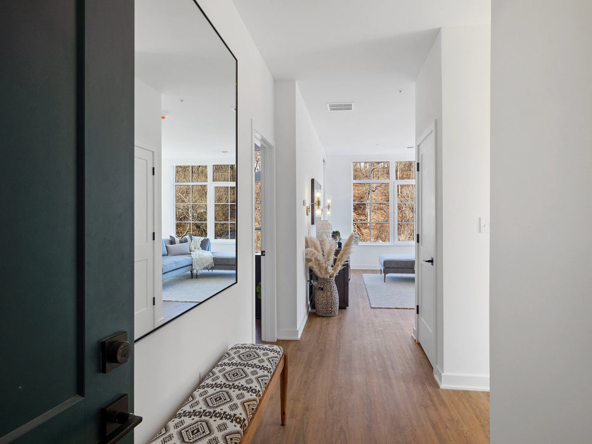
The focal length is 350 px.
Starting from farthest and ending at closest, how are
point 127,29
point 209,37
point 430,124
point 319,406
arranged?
point 430,124 → point 319,406 → point 209,37 → point 127,29

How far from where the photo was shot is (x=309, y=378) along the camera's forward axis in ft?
9.32

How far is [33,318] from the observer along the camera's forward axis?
0.59 metres

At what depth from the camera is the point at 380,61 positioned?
332cm

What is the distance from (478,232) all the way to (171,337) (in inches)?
89.4

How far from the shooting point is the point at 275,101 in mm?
3768

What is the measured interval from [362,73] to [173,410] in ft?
10.9

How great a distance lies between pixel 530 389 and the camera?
3.83 ft

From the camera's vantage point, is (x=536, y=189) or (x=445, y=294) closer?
(x=536, y=189)

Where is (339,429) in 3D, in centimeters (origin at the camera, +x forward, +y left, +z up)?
(213, -26, -125)

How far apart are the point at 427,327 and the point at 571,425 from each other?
92.3 inches

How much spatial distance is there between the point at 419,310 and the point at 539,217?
2.68 metres

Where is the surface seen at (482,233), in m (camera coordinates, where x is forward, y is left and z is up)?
(2.68, -1.41, -0.09)

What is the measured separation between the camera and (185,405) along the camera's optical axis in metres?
1.51

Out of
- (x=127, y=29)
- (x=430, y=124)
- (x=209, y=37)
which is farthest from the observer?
(x=430, y=124)

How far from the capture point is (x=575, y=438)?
0.93 meters

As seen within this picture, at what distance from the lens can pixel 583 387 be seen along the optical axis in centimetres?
90

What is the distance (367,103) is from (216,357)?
12.1 feet

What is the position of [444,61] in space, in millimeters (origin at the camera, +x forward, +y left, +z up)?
(2707, -1136, 1231)

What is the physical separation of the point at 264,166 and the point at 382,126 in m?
2.98

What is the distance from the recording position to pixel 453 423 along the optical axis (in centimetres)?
220

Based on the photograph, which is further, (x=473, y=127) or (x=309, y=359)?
(x=309, y=359)

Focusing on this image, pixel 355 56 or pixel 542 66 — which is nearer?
pixel 542 66
